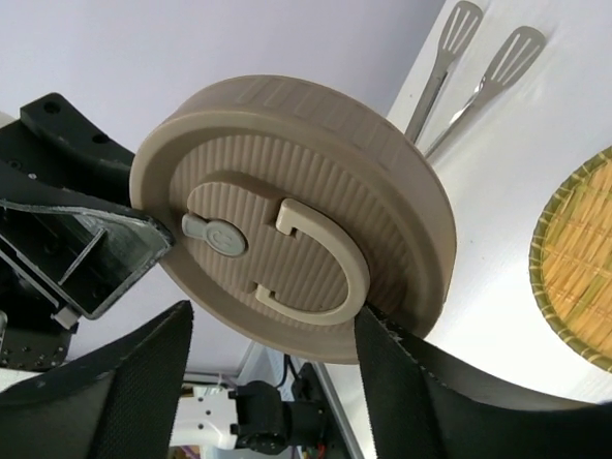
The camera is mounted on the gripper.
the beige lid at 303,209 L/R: right
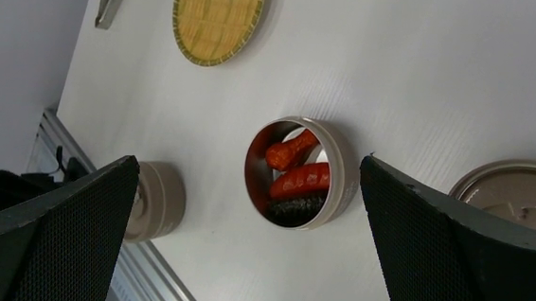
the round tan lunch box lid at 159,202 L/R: left
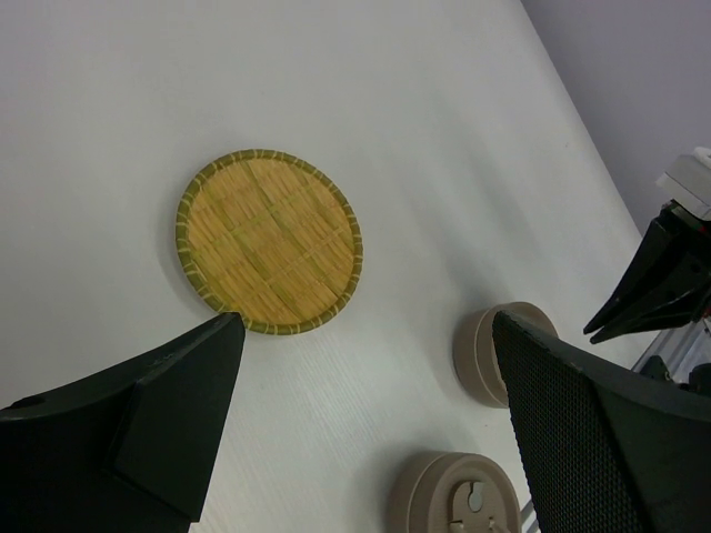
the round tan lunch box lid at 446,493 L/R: right
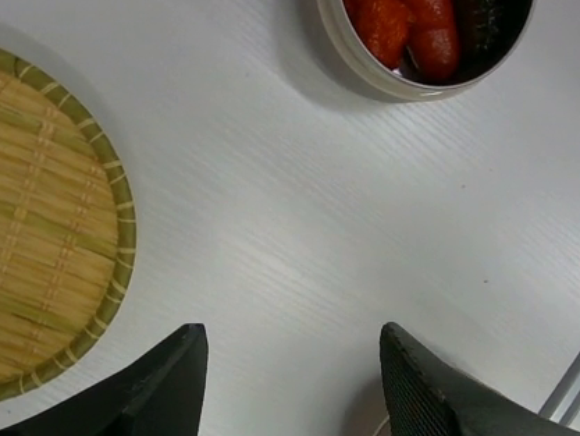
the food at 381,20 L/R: right
